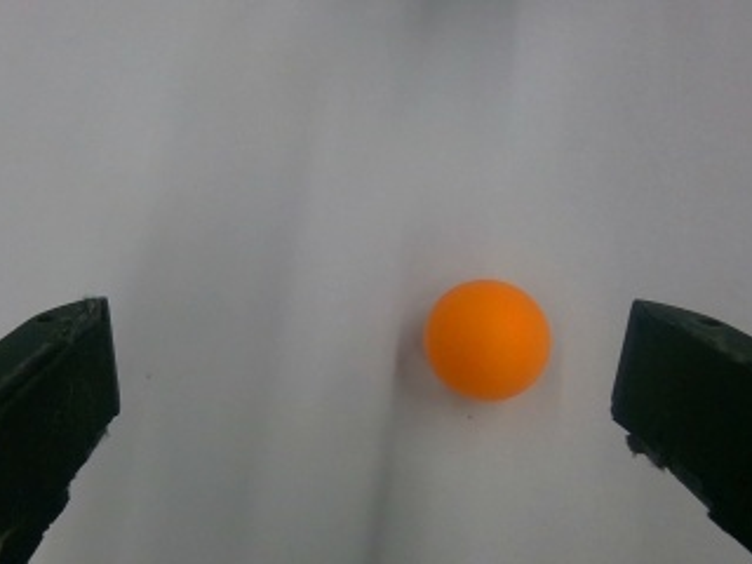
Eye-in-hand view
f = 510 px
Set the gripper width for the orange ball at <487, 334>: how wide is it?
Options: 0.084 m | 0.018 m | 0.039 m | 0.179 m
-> 0.039 m
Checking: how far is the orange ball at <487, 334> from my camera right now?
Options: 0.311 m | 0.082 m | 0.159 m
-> 0.159 m
